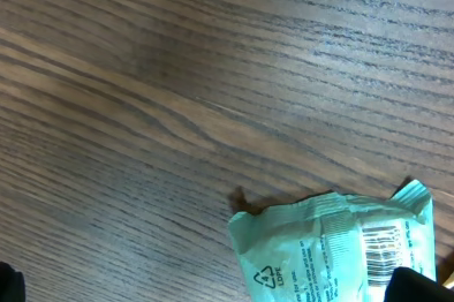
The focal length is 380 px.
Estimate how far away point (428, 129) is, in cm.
14.9
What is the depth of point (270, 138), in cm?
15.7
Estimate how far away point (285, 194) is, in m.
0.16
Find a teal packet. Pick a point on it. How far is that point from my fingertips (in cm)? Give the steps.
Where the fingertips would meet: pixel (193, 285), depth ~ 9.5 cm
Teal packet: pixel (323, 248), depth ~ 14.6 cm
Ahead = object depth - fingertip depth = 14.6 - 9.5 = 5.1 cm
Right of the fingertips ~ 5.0 cm
Down from the fingertips ~ 0.4 cm
Total distance = sqrt(ahead**2 + right**2 + down**2) = sqrt(5.1**2 + 5.0**2 + 0.4**2) = 7.2 cm
